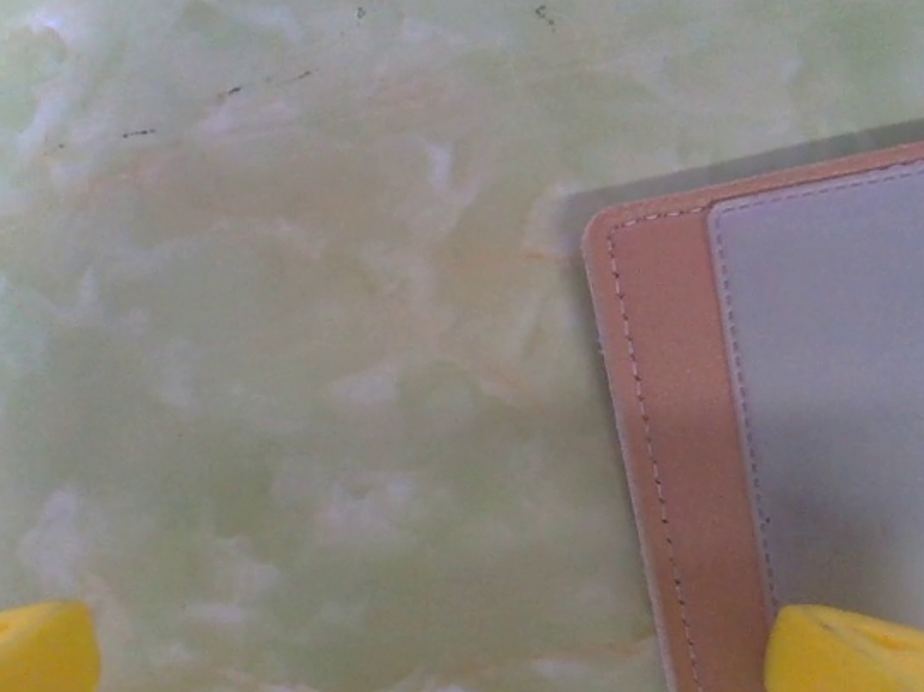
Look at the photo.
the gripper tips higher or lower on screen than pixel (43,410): lower
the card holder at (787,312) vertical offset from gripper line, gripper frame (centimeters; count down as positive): -3.3
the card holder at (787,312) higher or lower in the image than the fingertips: higher
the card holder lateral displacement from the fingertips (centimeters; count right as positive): 5.3
